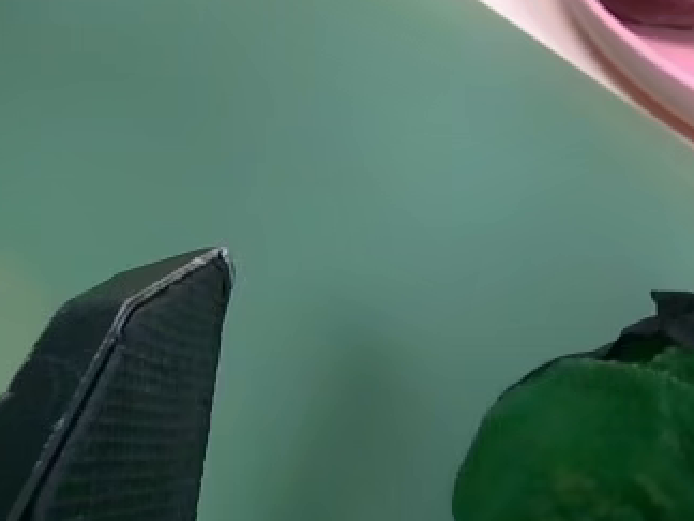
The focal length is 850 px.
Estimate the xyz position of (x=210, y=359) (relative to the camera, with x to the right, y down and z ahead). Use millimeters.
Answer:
(-15, 11, 96)

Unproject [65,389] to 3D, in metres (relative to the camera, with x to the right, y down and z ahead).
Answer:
(-0.021, 0.010, 0.067)

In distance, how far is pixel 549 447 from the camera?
8.7 centimetres

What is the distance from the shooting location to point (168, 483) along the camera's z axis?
8.3cm

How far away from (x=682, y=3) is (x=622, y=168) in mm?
50

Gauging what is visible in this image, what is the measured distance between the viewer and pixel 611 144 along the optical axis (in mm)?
192

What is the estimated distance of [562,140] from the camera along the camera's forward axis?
0.632 feet

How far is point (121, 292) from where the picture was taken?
0.080 metres

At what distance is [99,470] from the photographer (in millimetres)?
68

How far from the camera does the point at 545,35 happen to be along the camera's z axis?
223 mm

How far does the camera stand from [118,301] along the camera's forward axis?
7.8 centimetres

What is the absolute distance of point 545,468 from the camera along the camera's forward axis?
85 millimetres

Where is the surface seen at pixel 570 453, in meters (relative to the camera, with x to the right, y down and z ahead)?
(0.023, 0.020, 0.085)
